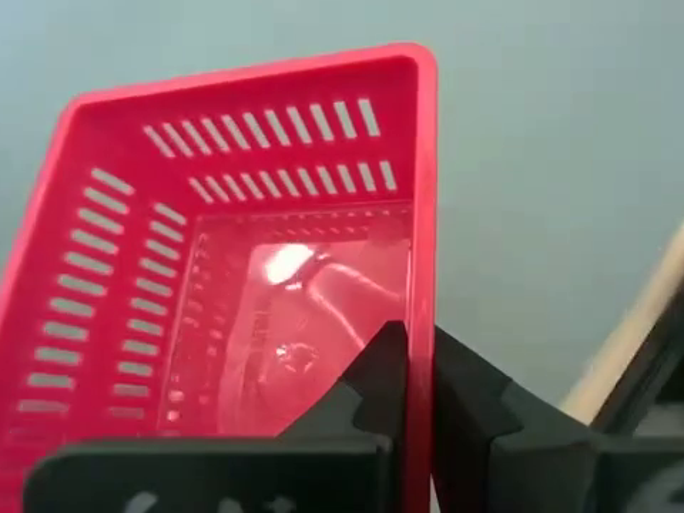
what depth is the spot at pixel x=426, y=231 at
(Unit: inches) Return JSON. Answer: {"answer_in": 3.8}
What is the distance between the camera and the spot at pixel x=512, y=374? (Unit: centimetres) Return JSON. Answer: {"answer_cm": 25.9}
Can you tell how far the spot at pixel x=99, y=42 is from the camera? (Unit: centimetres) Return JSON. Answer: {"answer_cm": 26.8}
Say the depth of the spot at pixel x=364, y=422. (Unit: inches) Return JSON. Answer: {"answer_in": 2.4}
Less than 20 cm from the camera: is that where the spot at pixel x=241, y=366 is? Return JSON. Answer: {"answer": true}
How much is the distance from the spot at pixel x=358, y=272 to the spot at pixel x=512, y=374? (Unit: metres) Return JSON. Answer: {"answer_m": 0.148}
